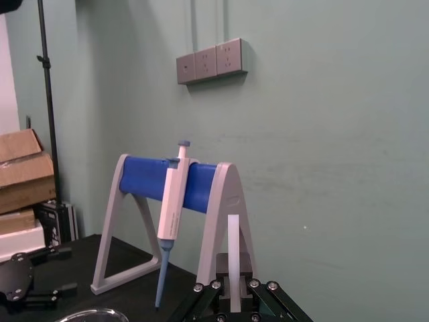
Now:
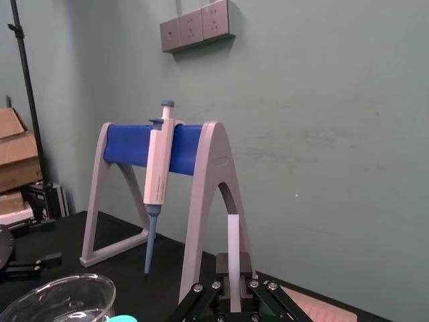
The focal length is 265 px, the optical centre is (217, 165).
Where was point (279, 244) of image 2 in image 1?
[287, 276]
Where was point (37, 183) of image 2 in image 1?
[49, 202]
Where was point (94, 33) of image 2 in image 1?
[114, 63]
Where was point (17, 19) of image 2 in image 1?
[45, 51]
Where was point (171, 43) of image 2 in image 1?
[186, 76]
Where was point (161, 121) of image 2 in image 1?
[178, 160]
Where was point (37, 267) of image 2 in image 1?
[54, 298]
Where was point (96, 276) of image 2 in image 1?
[112, 312]
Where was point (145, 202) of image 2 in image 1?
[158, 236]
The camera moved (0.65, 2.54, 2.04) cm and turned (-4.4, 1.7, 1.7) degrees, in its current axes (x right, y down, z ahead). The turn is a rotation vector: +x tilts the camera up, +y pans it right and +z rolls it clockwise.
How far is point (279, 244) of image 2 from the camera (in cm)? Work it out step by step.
In image 1: (287, 276)
Lens distortion: small
With the camera's turn undone = (287, 276) rotated by (4.4, -1.7, -1.7) degrees = (280, 250)
Shift in y = 250 - 244 = 6 px, too small to triangulate
Depth ≈ 74.8 cm
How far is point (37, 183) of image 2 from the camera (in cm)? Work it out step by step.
In image 1: (49, 202)
Lens distortion: small
With the camera's turn undone = (49, 202) rotated by (4.4, -1.7, -1.7) degrees = (40, 187)
Shift in y = 187 - 183 = 4 px, too small to triangulate
Depth ≈ 157.5 cm
